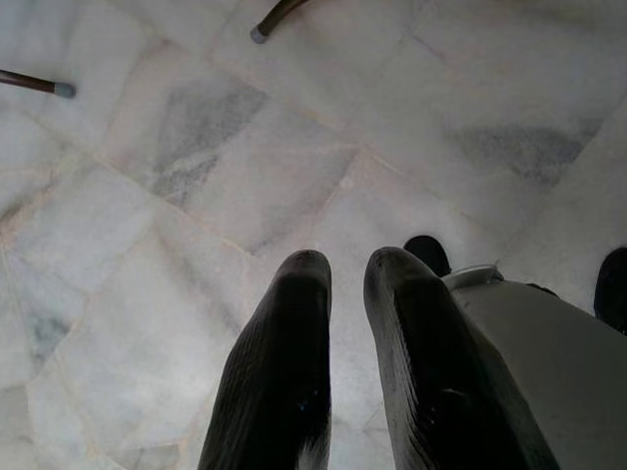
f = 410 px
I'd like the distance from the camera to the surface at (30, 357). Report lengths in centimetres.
79.4cm
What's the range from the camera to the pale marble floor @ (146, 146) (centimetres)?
73.9cm
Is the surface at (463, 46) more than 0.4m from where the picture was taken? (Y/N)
Y
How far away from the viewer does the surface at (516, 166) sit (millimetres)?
615mm
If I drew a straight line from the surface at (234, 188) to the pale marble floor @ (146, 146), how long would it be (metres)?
0.190m
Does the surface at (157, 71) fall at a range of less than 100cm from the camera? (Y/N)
Y
